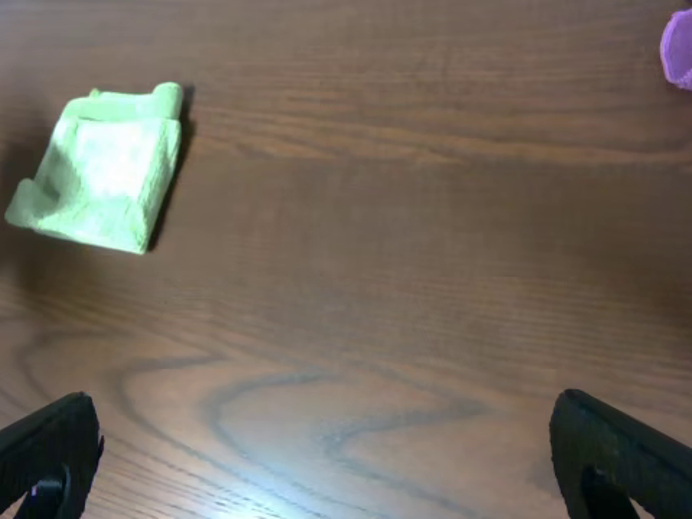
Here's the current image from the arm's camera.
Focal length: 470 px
So how far away from us is the point at x=338, y=296 in this picture?
14.1 inches
So how far away from us is the point at x=570, y=424 in this picture?
3.5 inches
So how far away from us is the point at x=440, y=320 in this picture?
13.2 inches
